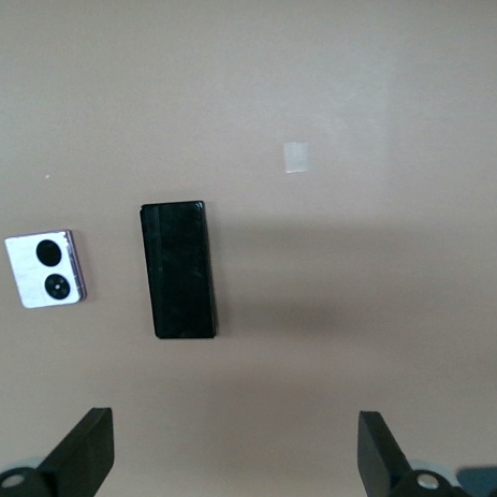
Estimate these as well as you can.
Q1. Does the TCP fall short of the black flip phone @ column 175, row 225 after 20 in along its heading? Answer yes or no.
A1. No.

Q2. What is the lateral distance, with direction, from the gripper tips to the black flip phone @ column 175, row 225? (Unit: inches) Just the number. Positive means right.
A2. -3.4

